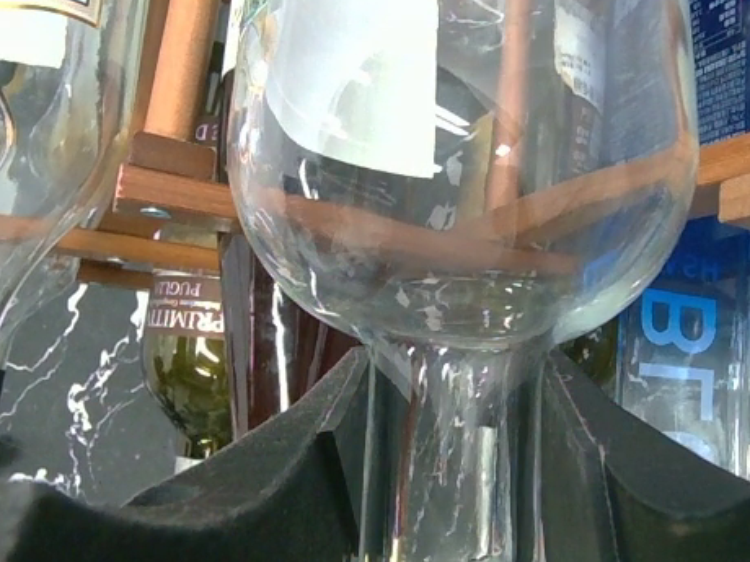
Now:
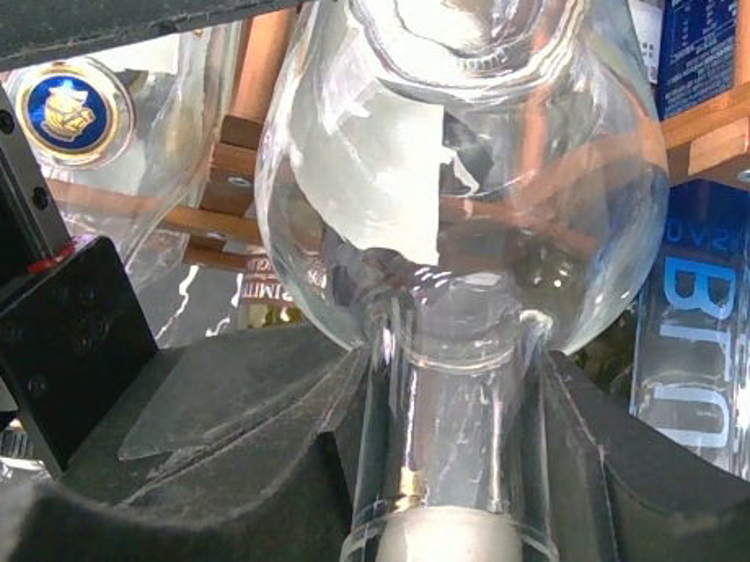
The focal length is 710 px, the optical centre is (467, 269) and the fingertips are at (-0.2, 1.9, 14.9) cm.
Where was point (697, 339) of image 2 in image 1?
[674, 378]
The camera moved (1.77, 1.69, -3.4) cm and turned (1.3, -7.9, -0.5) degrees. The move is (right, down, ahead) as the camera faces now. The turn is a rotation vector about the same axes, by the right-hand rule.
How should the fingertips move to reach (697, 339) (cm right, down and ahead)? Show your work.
Same point in image 1: (674, 378)
Lens distortion: small
With the camera's turn undone = (674, 378) rotated by (-1.3, 7.9, 0.5) degrees = (785, 403)
Disparity in x = 785 − 697 = 88 px
Pixels from centre = 785 − 467 = 318 px
Depth = (focal length × move right − pixels from centre × move ahead) ÷ disparity = (710 × 1.77 − 318 × (-3.4)) ÷ 88 = (1256.7 − (-1081.2)) ÷ 88 = 2337.9 ÷ 88 = 26.6 cm
Right of the camera = (x − centre x) × depth ÷ focal length = (697 − 467) × 26.6 ÷ 710 = 8.6 cm
Down from the camera = (y − centre y) × depth ÷ focal length = (339 − 269) × 26.6 ÷ 710 = 2.6 cm
From the fingertips = (right, down, depth) − fingertips = (8.6, 2.6, 26.6) − (-0.2, 1.9, 14.9) = (8.8, 0.7, 11.7) cm
Between the fingers? no
